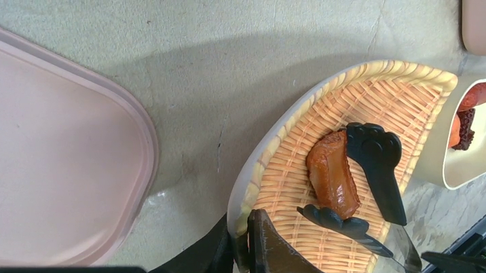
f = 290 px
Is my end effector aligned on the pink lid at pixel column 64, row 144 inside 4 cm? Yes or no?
No

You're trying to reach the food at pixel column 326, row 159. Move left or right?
Easy: right.

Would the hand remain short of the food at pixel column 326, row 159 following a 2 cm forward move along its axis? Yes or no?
Yes

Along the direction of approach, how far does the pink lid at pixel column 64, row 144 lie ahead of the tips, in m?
Approximately 0.013 m.

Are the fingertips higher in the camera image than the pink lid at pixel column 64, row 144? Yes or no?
No.

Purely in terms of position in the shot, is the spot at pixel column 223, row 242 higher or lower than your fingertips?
In the shot, the spot at pixel column 223, row 242 appears lower than the fingertips.

